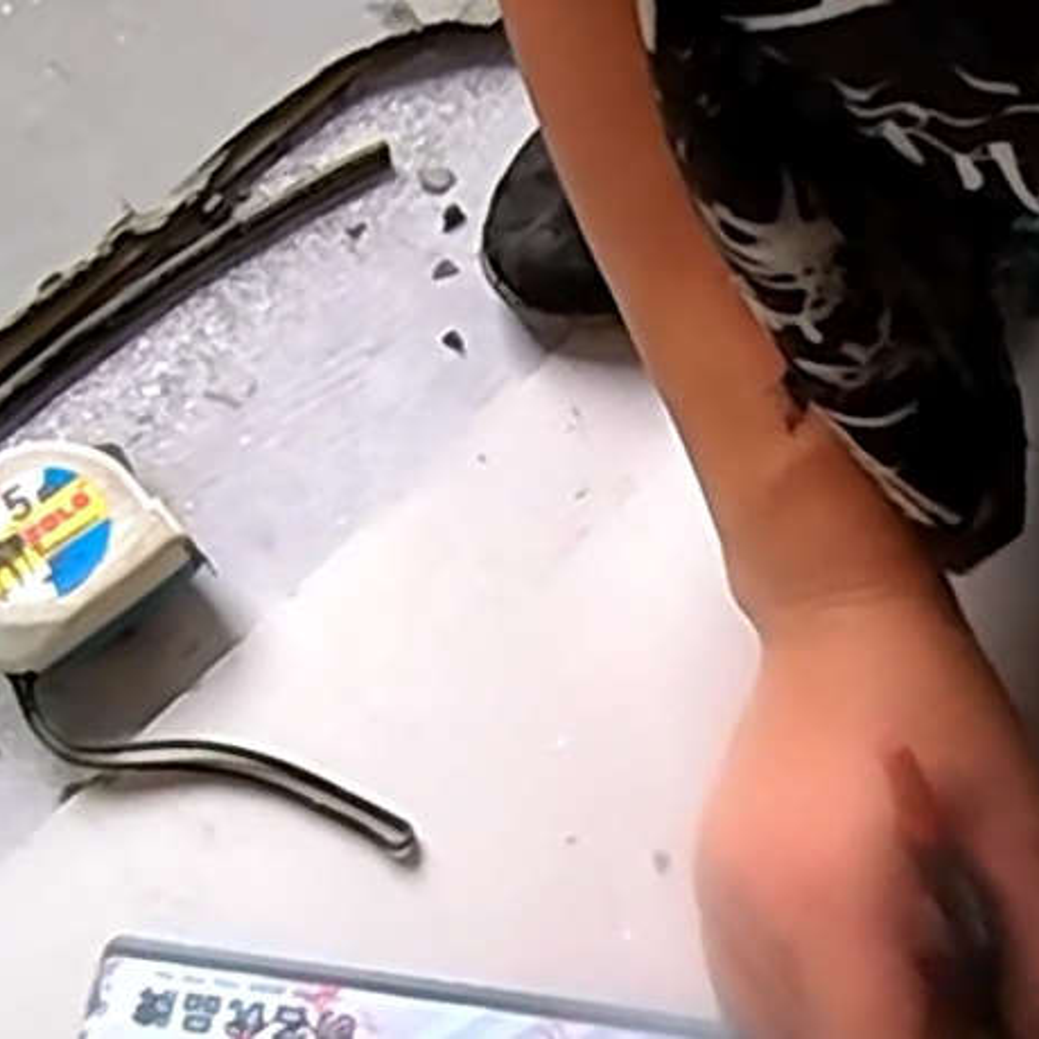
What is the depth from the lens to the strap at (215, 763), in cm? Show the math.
Edge pixels: (17, 706), (418, 842)
True size parallel to the image plane ~ 12.6 cm
Apparent size = sqrt((418 - 17)**2 + (842 - 706)**2) = 423 px
Focal length ~ 1520 px
Depth = focal length * true size / apparent size = 1520 * 12.6 / 423 = 45.3 cm
